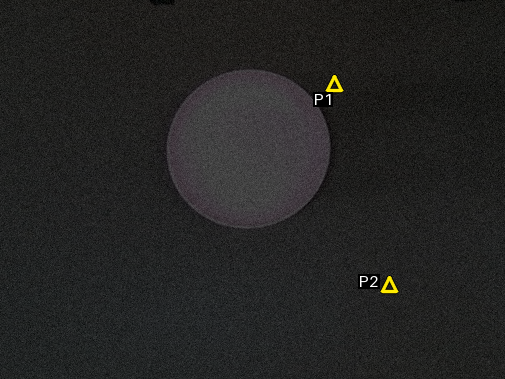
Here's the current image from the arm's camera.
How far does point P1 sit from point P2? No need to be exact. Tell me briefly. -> That's roughly 26 centimetres.
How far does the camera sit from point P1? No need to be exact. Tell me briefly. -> Maybe 60 centimetres.
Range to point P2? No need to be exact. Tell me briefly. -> Looks like 56 centimetres.
